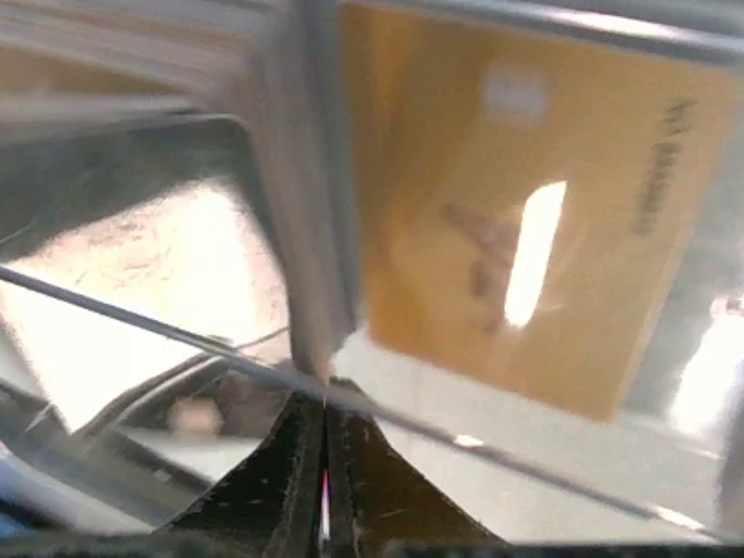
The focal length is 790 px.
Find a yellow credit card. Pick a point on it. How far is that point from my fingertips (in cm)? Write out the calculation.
Where the fingertips would meet: pixel (325, 396), depth ≈ 14.9 cm
Yellow credit card: pixel (540, 138), depth ≈ 11.4 cm
Forward = object depth - fingertip depth = 11.4 - 14.9 = -3.5 cm
Right of the fingertips ≈ 3.1 cm
Down from the fingertips ≈ -4.1 cm
Total distance = √(forward² + right² + down²) = √((-3.5)² + 3.1² + (-4.1)²) = 6.2 cm
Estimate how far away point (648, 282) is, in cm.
12.7
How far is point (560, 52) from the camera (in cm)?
10.3
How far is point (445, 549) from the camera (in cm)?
3.4
